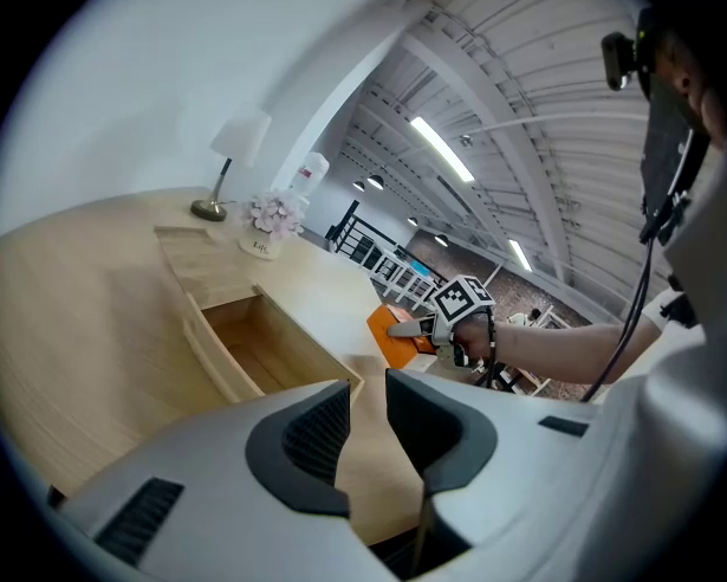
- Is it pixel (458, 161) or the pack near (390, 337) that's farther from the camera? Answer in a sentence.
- In terms of distance to the camera, between pixel (458, 161) and the pack near (390, 337) the larger belongs to pixel (458, 161).
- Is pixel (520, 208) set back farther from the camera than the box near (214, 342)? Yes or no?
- yes
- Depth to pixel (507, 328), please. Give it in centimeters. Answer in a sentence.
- Pixel (507, 328) is at a depth of 24.2 centimeters.
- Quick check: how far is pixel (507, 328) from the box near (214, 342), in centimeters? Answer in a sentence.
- Taking depth into account, pixel (507, 328) and the box near (214, 342) are 39.8 centimeters apart.
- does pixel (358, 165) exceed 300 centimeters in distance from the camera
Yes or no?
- yes
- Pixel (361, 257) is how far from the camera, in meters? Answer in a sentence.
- The distance from the camera to pixel (361, 257) is 3.965 meters.
